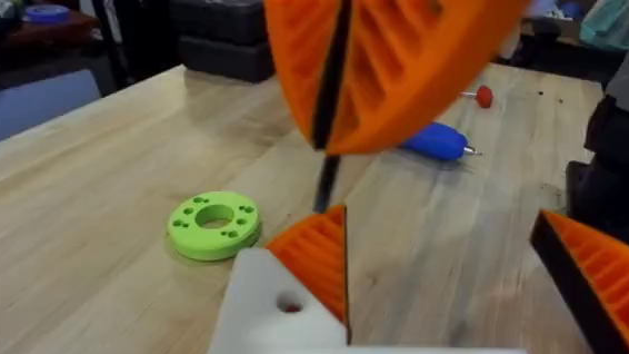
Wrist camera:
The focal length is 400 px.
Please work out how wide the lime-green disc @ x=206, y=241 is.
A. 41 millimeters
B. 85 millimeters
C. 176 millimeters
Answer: B
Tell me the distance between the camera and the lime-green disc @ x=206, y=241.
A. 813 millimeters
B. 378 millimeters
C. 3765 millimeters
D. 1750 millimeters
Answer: B
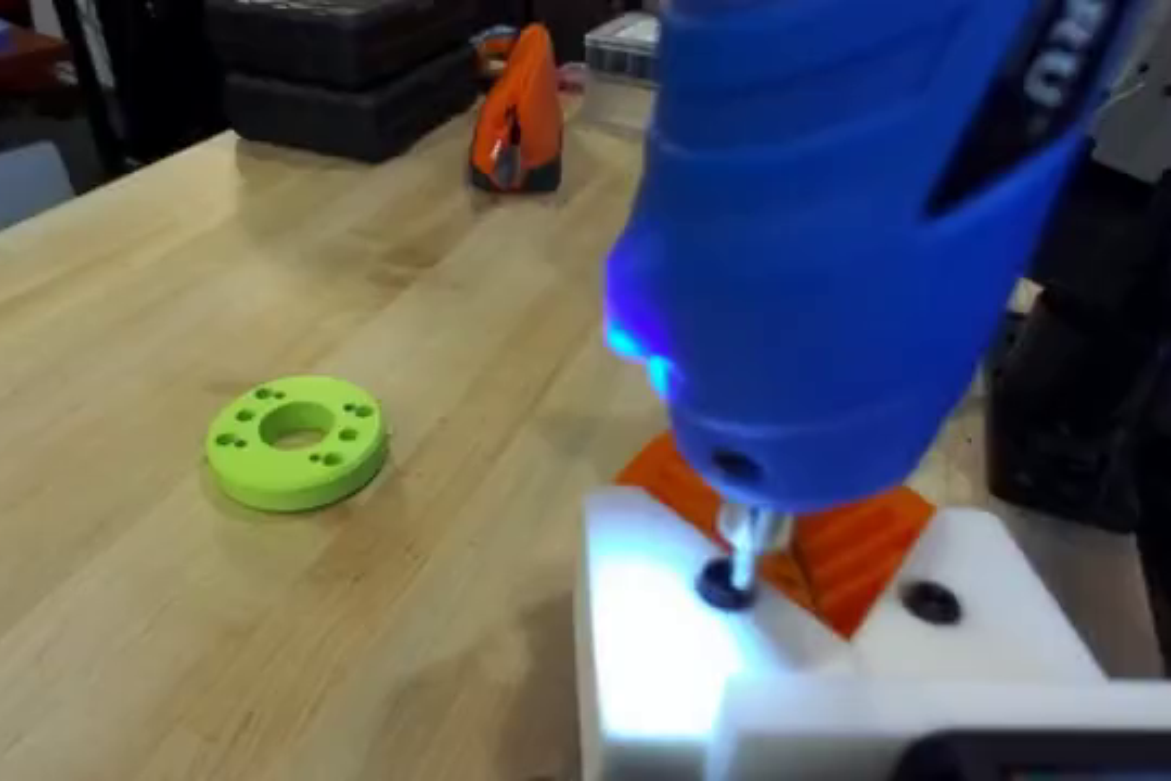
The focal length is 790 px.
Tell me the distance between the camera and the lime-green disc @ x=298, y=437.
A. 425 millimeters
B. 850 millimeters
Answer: A
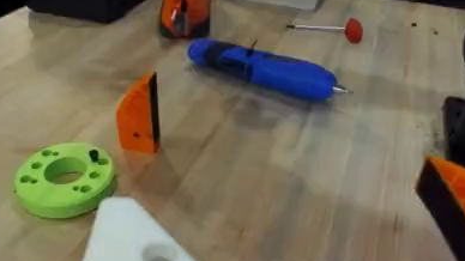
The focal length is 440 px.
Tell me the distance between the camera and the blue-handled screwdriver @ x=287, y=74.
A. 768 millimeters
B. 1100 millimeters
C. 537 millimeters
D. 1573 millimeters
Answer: C
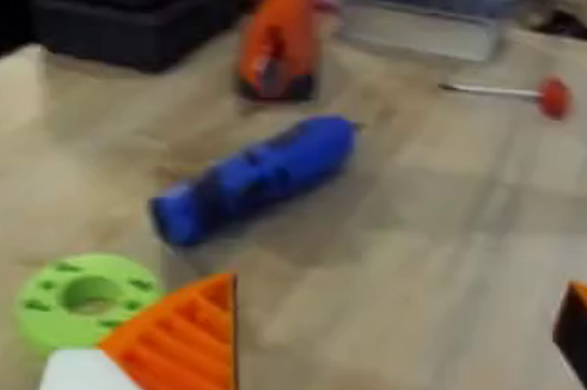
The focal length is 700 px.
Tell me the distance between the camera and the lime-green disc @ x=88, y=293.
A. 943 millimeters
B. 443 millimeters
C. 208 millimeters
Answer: B
